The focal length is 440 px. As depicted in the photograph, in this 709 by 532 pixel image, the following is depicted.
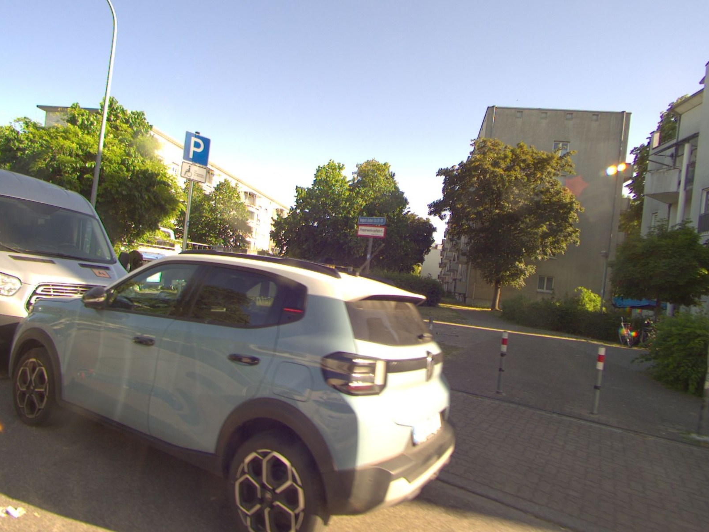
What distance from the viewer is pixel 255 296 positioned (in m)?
2.78

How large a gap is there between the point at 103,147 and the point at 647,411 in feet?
50.8

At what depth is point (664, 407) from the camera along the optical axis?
711cm

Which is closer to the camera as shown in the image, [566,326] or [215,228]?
[566,326]

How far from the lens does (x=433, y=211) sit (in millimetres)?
34804

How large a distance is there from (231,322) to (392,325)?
1.17 m

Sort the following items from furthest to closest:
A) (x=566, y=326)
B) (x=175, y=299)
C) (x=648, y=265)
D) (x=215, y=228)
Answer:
(x=215, y=228) → (x=566, y=326) → (x=648, y=265) → (x=175, y=299)

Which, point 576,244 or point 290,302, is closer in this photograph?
point 290,302

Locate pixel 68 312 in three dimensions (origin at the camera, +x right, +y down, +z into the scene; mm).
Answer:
(-2303, 358, 3431)

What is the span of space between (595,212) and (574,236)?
637 centimetres

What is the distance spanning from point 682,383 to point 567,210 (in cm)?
2377

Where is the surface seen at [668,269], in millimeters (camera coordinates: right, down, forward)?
(12267, 152, 17552)

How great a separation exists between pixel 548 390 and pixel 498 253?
2519cm

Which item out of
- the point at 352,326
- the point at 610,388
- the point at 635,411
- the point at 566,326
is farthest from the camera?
the point at 566,326

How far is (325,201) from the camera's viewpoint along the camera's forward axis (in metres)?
33.7

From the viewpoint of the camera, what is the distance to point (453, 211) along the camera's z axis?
32.3 meters

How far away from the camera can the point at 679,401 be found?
25.3 feet

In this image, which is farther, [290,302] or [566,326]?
[566,326]

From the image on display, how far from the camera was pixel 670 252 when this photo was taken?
1767 centimetres

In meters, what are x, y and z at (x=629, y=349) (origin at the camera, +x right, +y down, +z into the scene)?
(10.10, 2.94, 16.34)

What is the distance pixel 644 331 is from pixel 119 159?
2015 centimetres

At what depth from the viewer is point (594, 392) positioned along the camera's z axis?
7.82m

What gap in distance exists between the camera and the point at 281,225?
3398 centimetres
